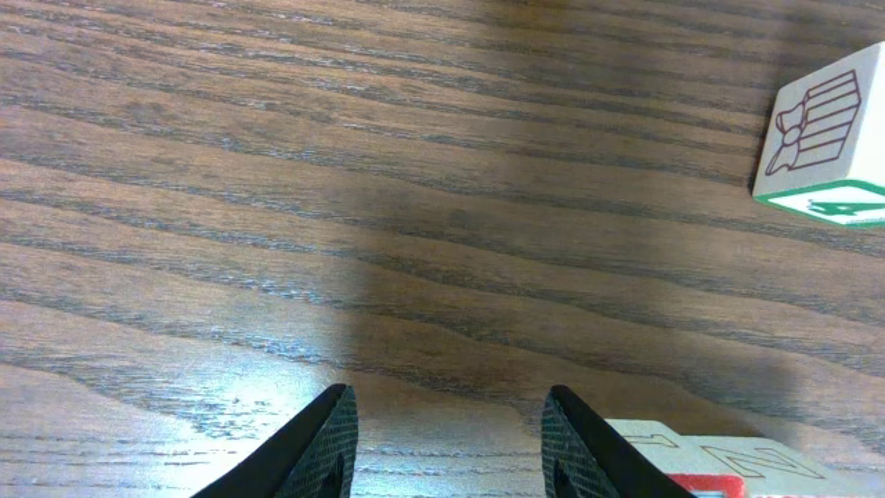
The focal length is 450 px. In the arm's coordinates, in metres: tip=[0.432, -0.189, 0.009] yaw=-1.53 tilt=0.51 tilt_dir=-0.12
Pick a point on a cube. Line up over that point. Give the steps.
Cube: pixel (822, 165)
Spot straight below the gripper: (435, 386)
Gap right in the image ~ 0.084 m
Gap up in the image ~ 0.054 m
Image right, in the arm's axes = (cos(yaw), sin(yaw)) = (cos(-1.53), sin(-1.53)) = (0.041, -0.999)
Image up, in the arm's axes = (-sin(yaw), cos(yaw)) = (0.999, 0.041)
Move = gap right * image right + gap up * image up = 0.084 * (0.041, -0.999) + 0.054 * (0.999, 0.041) = (0.057, -0.082) m
New position = tip + move = (0.432, -0.189) + (0.057, -0.082) = (0.489, -0.271) m
Length of the move = sqrt(0.057**2 + (-0.082)**2) = 0.100 m
Lined up already (within 0.02 m)? 0.100 >= 0.02, so no
